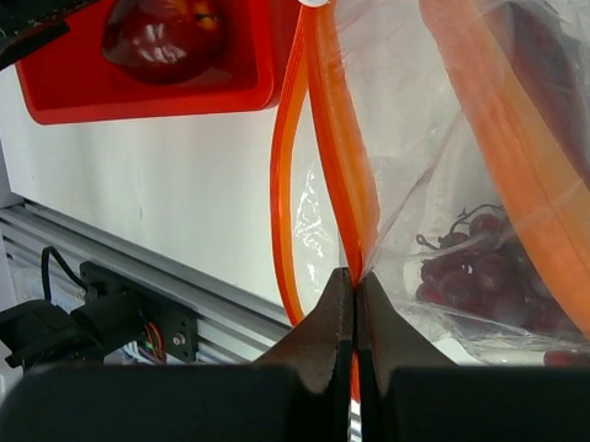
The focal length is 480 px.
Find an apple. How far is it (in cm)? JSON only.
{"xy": [165, 27], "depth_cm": 33.3}
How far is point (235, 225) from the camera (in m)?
0.448
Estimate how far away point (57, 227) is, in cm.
63.2
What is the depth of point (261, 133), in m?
0.400
